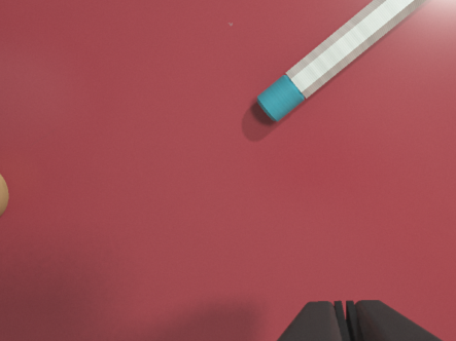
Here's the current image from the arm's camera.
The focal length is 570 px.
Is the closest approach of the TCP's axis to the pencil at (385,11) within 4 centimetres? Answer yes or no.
no
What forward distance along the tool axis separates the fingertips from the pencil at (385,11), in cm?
6.9
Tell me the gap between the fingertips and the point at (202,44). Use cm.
10.9
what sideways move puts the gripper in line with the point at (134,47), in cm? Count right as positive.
-6.4
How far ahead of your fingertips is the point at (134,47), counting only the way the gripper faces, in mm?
80
